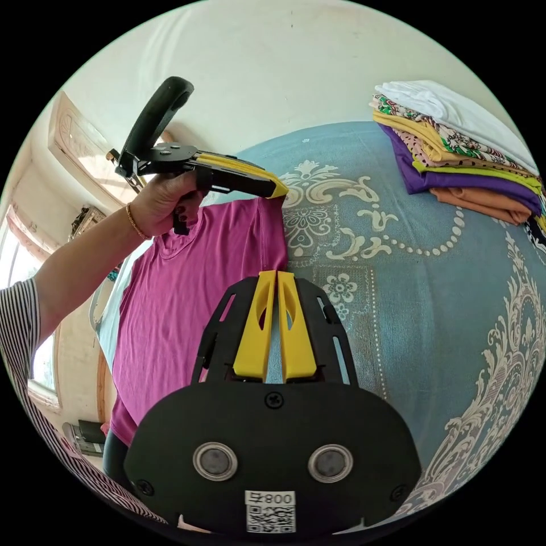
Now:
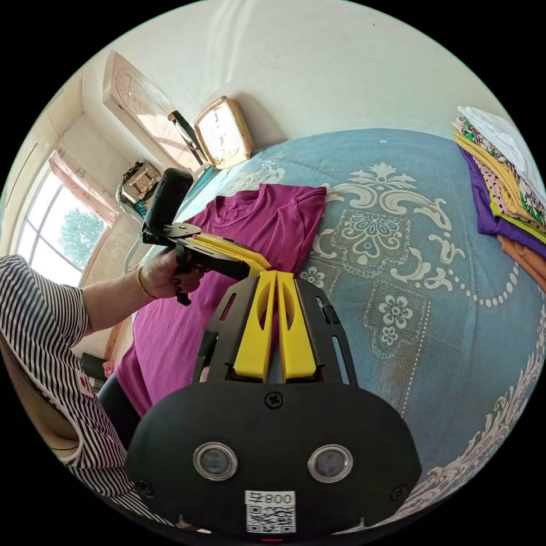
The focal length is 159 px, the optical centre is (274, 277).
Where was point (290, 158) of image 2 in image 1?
hidden
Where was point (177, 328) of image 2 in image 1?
[151, 365]
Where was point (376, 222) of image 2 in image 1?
[306, 215]
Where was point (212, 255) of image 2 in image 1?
moved
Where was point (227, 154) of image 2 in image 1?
hidden
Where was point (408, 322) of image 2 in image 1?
[354, 294]
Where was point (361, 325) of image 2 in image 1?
hidden
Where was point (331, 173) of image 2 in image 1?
hidden
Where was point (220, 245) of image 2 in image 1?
moved
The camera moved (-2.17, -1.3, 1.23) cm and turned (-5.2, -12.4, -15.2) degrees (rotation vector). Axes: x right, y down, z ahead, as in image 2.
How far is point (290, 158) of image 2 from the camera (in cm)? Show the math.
In image 1: hidden, so can't triangulate
Depth by eye ≈ 38.2 cm
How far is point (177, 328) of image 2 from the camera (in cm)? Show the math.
In image 1: (151, 365)
Lens distortion: too large to triangulate
Depth by eye ≈ 25.8 cm
